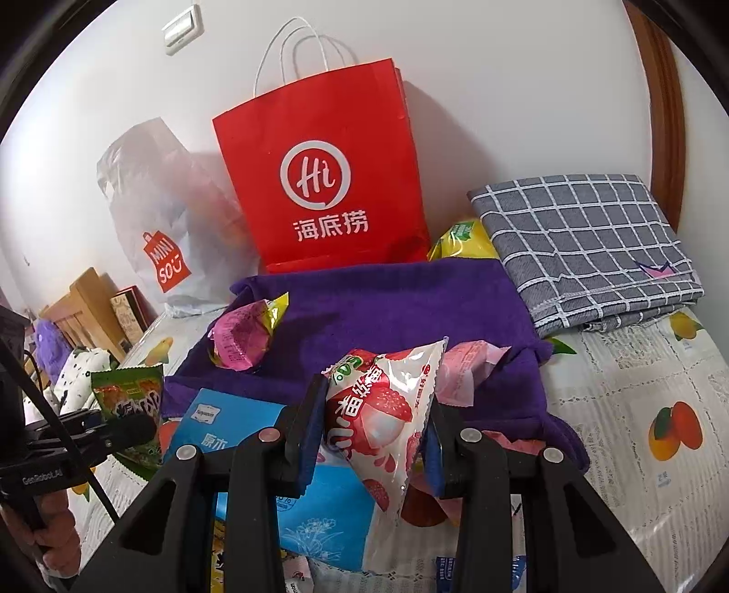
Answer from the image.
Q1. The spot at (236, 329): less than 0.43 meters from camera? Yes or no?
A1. yes

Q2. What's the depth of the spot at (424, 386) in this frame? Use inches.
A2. 3.6 inches

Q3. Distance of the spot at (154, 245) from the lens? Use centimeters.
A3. 32.6 centimeters

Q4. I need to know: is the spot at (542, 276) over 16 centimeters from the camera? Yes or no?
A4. yes

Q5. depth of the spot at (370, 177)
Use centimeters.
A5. 27.9 centimeters

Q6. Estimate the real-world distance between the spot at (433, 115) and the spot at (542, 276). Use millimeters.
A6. 261 millimeters

